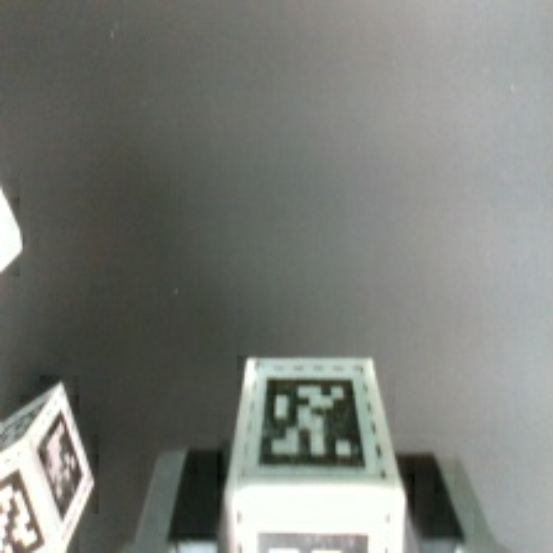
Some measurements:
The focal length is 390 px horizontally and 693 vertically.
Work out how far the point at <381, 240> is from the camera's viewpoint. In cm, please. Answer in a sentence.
The z-distance from the camera to the point at <381, 240> is 17 centimeters.
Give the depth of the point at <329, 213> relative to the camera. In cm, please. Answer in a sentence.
Along the camera's viewing axis, the point at <329, 213> is 17 centimeters out.
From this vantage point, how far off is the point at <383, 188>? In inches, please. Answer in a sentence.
The z-distance from the camera to the point at <383, 188> is 7 inches.
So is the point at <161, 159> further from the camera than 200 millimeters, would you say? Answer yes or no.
no
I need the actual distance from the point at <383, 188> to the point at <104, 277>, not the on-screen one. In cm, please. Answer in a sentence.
The point at <104, 277> lies at a distance from the point at <383, 188> of about 12 centimeters.
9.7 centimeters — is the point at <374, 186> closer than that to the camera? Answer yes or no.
no
